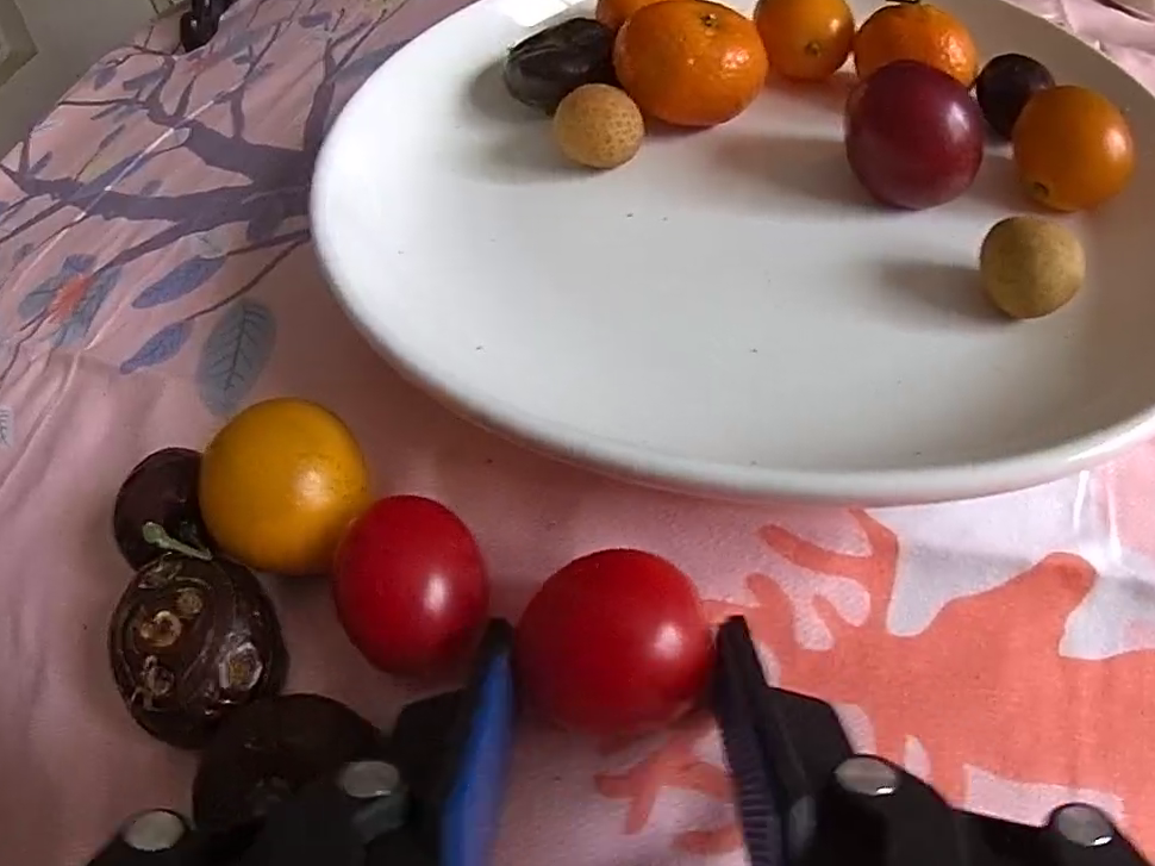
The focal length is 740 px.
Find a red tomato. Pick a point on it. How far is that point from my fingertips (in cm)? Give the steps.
Where the fingertips would meet: at (625, 657), depth ≈ 12.9 cm
Red tomato: at (410, 583), depth ≈ 11.7 cm
Forward = object depth - fingertip depth = 11.7 - 12.9 = -1.2 cm
Right of the fingertips ≈ -3.6 cm
Down from the fingertips ≈ -1.5 cm
Distance = √(forward² + right² + down²) = √((-1.2)² + (-3.6)² + (-1.5)²) = 4.1 cm
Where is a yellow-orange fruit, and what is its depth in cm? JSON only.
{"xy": [283, 487], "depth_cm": 12.6}
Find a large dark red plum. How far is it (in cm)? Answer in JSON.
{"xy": [912, 131], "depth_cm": 15.9}
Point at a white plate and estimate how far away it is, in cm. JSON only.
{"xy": [687, 344], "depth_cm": 16.1}
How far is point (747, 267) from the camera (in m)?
0.17
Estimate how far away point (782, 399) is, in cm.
14.9
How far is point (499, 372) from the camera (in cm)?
14.9
